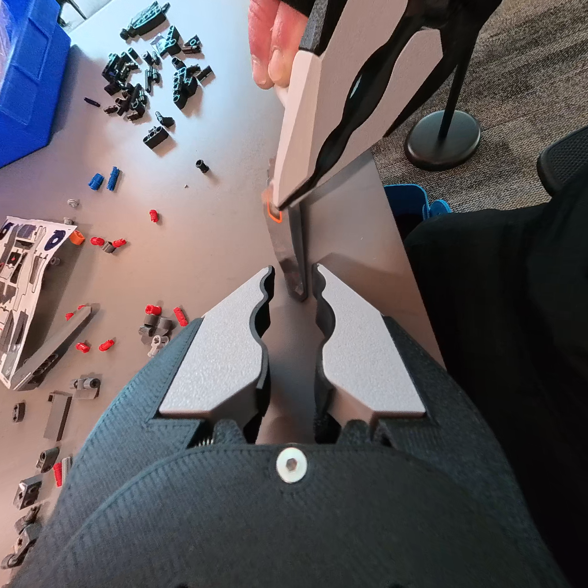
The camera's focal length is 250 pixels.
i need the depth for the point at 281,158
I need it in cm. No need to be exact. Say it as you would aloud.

Twelve centimetres.

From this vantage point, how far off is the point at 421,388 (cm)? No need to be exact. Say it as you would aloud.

Seven centimetres.

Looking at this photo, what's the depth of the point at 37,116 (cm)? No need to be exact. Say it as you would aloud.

Twenty-nine centimetres.

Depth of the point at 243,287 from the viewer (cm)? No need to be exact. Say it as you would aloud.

Eleven centimetres.

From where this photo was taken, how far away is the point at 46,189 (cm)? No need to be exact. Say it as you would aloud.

Twenty-eight centimetres.

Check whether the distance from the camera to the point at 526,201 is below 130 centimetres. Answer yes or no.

Yes.

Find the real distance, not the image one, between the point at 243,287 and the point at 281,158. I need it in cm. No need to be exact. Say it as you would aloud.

Seven centimetres.

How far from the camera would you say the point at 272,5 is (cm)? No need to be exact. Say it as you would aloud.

Eleven centimetres.

